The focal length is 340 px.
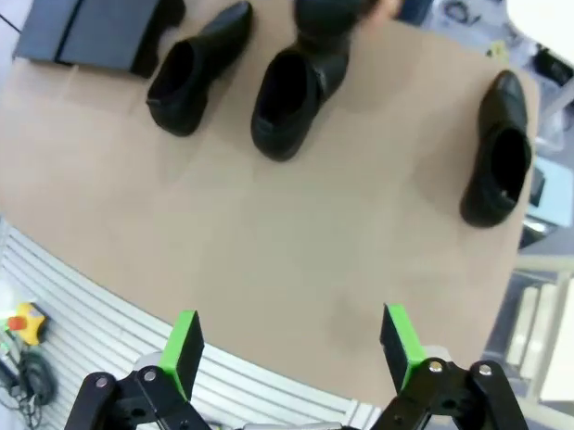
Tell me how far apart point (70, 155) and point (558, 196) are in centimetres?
129.8

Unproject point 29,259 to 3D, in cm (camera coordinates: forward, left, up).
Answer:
(68.1, 66.2, -11.3)

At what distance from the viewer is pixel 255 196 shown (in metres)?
0.481

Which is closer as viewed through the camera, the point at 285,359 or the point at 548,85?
the point at 285,359

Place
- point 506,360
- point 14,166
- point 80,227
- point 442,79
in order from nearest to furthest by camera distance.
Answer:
point 442,79 < point 80,227 < point 14,166 < point 506,360

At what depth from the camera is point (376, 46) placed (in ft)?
1.629

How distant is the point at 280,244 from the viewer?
46.7cm

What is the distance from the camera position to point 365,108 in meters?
0.481

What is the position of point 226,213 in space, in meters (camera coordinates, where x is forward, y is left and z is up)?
(0.483, 0.087, 0.002)

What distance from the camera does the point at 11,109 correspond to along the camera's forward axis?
0.596 m

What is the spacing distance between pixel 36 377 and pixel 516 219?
1073 mm

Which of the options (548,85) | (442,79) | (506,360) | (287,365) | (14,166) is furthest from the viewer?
(548,85)

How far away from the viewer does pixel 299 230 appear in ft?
1.530

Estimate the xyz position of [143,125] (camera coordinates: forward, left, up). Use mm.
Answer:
(526, 245, 153)

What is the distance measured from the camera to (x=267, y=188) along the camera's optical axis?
481 mm

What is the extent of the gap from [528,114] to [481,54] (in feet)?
0.431

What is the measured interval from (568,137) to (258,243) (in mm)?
1610

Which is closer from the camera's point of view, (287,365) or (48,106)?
(287,365)

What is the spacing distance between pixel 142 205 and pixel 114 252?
0.302ft

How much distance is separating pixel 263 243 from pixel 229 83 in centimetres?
26.5

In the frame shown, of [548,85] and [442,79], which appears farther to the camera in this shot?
[548,85]

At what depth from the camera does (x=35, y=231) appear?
0.529m

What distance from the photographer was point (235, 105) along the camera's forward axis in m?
0.508
